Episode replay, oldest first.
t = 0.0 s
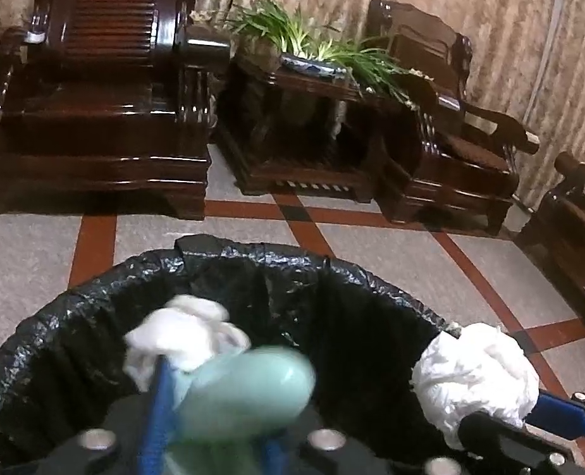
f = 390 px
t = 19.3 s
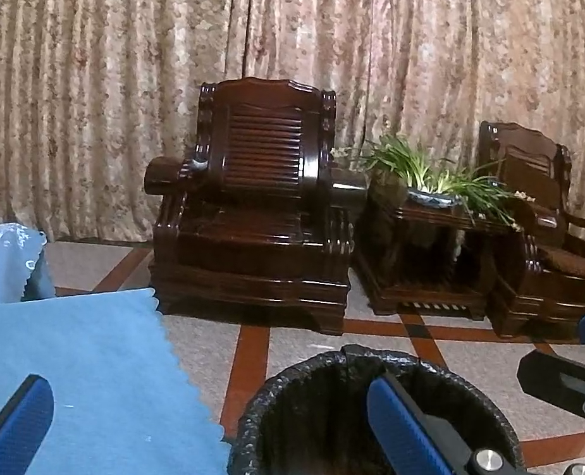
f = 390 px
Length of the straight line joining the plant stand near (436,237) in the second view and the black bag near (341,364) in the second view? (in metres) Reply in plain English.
Straight-line distance, the plant stand near (436,237) in the second view to the black bag near (341,364) in the second view: 1.99 metres.
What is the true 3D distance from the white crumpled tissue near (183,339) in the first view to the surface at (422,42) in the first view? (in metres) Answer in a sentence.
The real-world distance between the white crumpled tissue near (183,339) in the first view and the surface at (422,42) in the first view is approximately 2.33 metres.
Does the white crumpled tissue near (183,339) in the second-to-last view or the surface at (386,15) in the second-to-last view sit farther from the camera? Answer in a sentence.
As for the white crumpled tissue near (183,339) in the second-to-last view and the surface at (386,15) in the second-to-last view, the farther away is the surface at (386,15) in the second-to-last view.
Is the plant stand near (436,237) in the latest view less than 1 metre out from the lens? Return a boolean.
false
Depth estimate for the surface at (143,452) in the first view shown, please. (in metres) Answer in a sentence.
Seen from the camera, the surface at (143,452) in the first view shown lies at a depth of 0.07 metres.
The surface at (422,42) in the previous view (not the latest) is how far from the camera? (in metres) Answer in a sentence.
The surface at (422,42) in the previous view (not the latest) appears at a camera distance of 1.96 metres.
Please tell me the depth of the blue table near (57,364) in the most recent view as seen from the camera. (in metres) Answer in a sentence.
The blue table near (57,364) in the most recent view sits 0.44 metres from the camera.
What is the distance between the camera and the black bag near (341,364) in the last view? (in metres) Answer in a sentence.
The black bag near (341,364) in the last view is at a depth of 0.49 metres.
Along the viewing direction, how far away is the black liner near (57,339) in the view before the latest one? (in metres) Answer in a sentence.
The camera sees the black liner near (57,339) in the view before the latest one at a depth of 0.18 metres.
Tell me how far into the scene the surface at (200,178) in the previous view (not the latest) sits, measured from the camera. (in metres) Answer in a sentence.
The surface at (200,178) in the previous view (not the latest) has a depth from the camera of 1.22 metres.
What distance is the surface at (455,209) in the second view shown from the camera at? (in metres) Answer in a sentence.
From the lens, the surface at (455,209) in the second view shown is about 1.70 metres away.
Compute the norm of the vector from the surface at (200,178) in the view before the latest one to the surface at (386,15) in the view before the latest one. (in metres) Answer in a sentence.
The surface at (200,178) in the view before the latest one and the surface at (386,15) in the view before the latest one are 1.42 metres apart.
